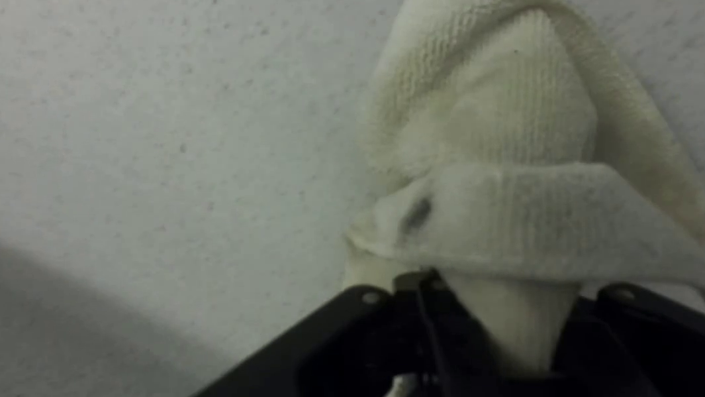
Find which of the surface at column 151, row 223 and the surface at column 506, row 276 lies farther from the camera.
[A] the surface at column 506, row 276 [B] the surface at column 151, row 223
[B] the surface at column 151, row 223
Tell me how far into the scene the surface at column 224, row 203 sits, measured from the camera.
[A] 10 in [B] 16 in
[A] 10 in
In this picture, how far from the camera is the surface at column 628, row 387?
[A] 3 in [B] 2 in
[A] 3 in
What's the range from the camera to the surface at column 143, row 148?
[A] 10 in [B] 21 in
[A] 10 in
